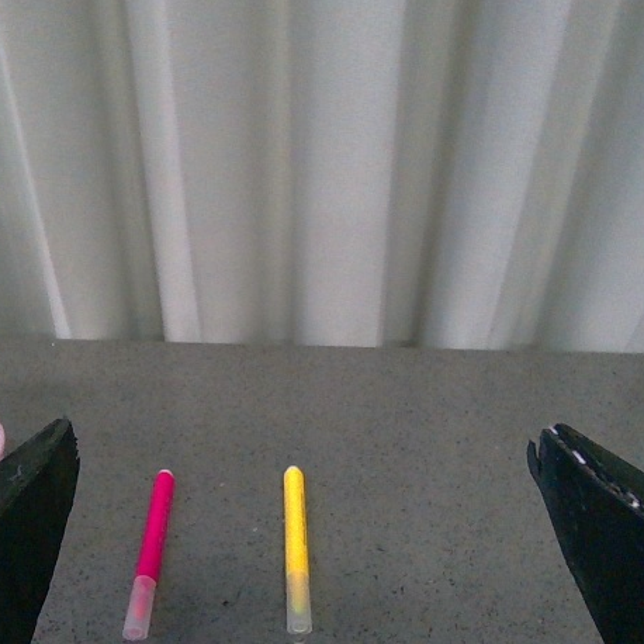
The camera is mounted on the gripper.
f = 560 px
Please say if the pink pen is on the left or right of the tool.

left

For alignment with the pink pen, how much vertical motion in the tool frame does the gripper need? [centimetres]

26.9 centimeters down

